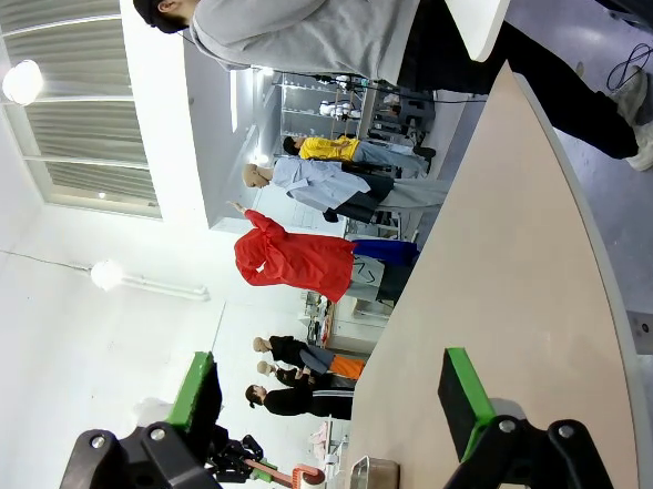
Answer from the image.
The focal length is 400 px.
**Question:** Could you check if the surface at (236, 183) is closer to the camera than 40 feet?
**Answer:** Yes

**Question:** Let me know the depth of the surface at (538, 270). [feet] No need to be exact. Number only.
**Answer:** 1

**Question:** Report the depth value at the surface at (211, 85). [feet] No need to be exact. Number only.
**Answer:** 11

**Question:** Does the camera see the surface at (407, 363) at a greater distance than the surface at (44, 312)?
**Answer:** No

